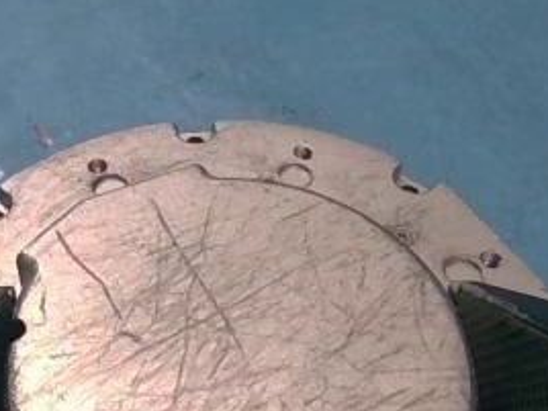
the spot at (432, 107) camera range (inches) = 8.1
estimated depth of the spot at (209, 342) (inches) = 3.7
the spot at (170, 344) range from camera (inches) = 3.7
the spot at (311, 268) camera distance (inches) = 4.0
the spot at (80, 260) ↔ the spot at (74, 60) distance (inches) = 4.8
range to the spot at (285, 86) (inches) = 8.2
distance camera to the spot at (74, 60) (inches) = 8.3
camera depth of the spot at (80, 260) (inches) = 4.0
